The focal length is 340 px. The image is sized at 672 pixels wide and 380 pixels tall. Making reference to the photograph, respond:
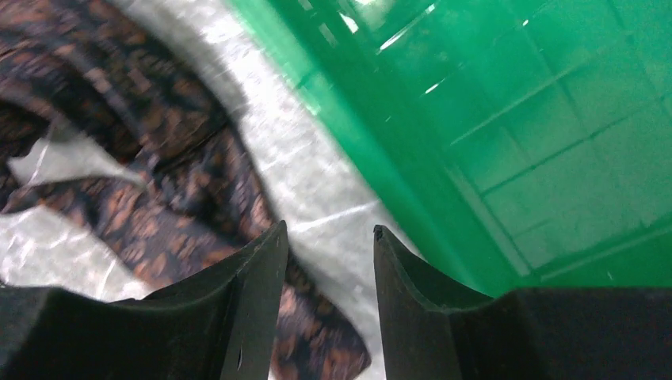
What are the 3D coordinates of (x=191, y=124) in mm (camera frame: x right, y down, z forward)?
(-72, -30, 164)

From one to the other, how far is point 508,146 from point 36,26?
0.209m

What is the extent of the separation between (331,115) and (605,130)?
0.118 metres

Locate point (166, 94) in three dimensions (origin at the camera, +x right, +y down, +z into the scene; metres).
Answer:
(-0.081, -0.043, 0.156)

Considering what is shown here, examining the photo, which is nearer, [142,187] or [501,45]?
[501,45]

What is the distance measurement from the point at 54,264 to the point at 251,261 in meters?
0.276

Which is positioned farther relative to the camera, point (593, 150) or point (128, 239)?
point (128, 239)

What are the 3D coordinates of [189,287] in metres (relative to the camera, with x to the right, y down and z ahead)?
(-0.035, 0.023, 0.079)

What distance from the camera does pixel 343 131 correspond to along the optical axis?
10.9cm

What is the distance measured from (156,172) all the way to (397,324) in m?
0.157

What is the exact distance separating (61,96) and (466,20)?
0.169m

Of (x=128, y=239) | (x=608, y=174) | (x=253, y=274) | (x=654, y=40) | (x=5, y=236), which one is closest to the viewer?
(x=253, y=274)

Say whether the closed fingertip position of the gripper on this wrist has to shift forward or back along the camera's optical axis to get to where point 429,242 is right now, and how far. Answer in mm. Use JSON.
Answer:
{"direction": "back", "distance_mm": 18}

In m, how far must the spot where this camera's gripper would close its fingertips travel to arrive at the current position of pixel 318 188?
0.044

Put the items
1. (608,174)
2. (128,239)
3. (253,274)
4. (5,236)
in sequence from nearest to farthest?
(253,274)
(608,174)
(128,239)
(5,236)

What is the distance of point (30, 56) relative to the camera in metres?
0.142

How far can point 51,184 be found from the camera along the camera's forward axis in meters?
0.212

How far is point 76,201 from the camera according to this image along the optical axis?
0.207m

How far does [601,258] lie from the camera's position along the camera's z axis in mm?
160

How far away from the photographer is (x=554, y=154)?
15.0 centimetres

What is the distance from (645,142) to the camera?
0.140 m

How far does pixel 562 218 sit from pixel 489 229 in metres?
0.032

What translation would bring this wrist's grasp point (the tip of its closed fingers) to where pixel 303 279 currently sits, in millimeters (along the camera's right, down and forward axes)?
(-17, 34, 49)

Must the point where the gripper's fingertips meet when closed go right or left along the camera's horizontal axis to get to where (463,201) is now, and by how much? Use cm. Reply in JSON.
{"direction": "right", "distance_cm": 6.4}

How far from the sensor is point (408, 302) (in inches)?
2.70

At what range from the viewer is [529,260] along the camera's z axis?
168 millimetres

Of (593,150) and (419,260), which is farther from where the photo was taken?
(593,150)
